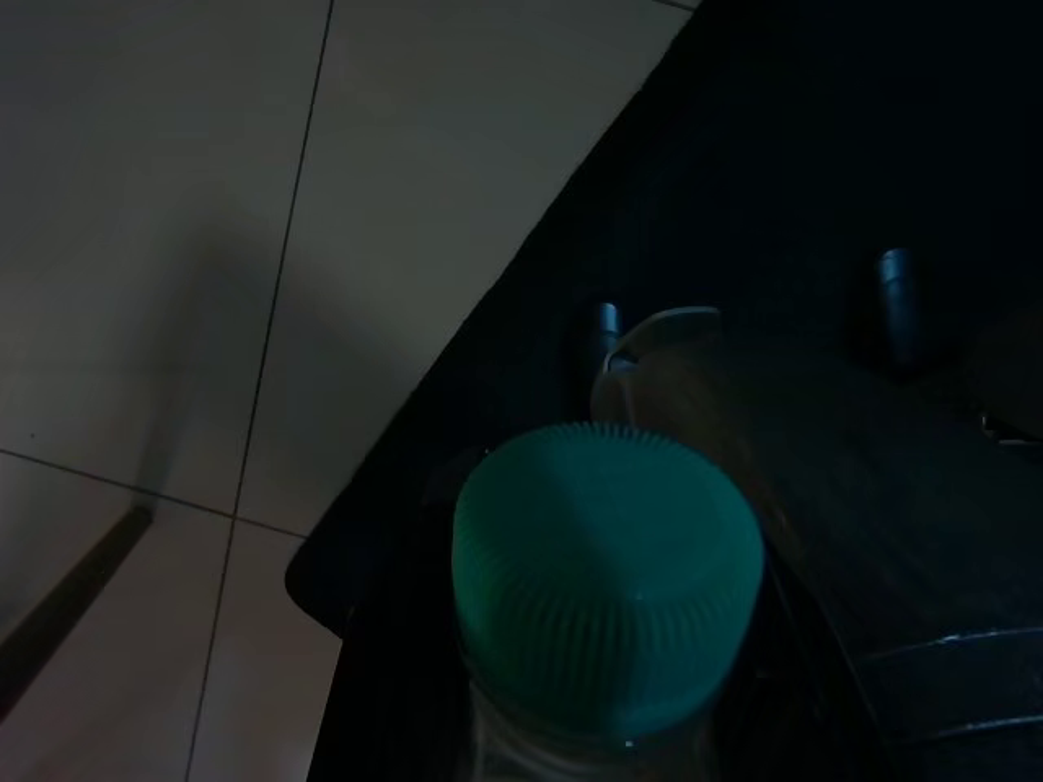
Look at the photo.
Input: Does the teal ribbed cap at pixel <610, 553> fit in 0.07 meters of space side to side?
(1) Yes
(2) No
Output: 1
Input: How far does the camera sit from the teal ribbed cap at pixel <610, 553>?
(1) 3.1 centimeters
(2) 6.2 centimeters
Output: 2
